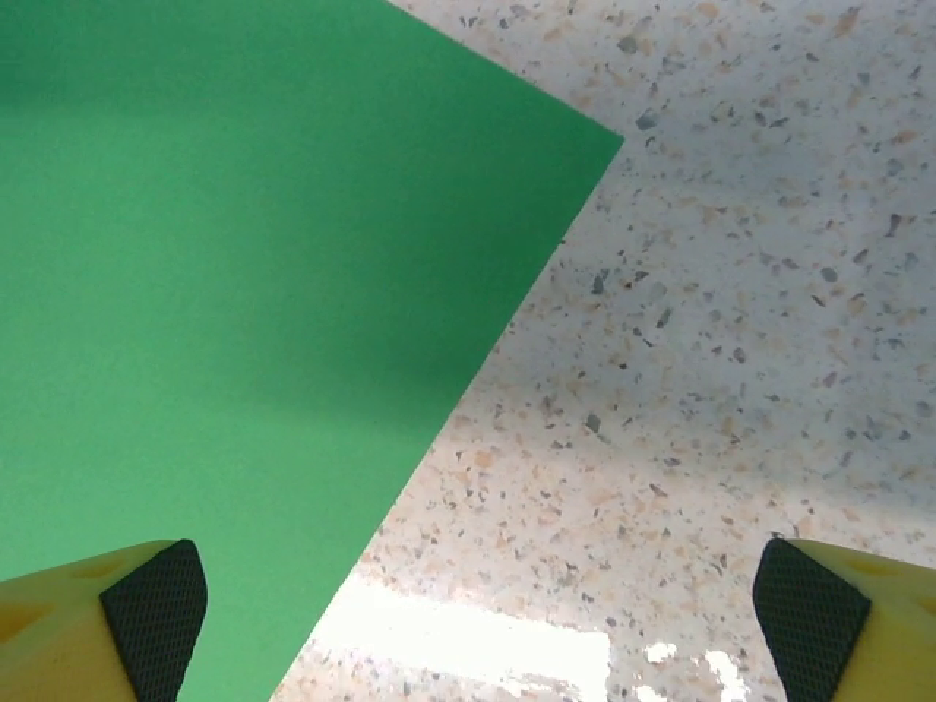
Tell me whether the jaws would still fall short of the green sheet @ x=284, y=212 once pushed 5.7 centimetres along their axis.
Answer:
Yes
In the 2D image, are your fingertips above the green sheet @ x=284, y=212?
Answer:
No
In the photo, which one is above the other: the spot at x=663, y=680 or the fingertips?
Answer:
The fingertips
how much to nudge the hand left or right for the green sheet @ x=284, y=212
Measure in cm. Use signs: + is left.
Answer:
4.8
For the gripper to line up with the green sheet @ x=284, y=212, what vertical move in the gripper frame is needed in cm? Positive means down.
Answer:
-4.2
